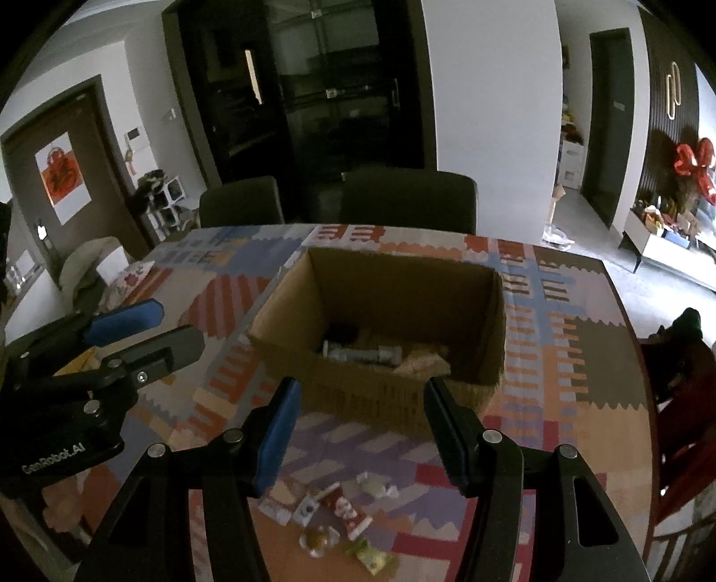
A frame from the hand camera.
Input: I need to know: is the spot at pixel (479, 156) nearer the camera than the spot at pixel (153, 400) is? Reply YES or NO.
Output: NO
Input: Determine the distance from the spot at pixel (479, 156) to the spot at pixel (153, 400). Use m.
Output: Around 1.444 m.
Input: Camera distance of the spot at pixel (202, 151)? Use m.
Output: Maybe 1.448 m.
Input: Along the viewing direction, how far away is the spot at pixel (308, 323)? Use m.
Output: Roughly 0.366 m.
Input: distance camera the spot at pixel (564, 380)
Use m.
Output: The spot at pixel (564, 380) sits about 0.309 m away.
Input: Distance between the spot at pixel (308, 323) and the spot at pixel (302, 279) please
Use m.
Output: roughly 0.063 m
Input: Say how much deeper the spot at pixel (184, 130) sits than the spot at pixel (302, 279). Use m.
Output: It's 0.976 m deeper.
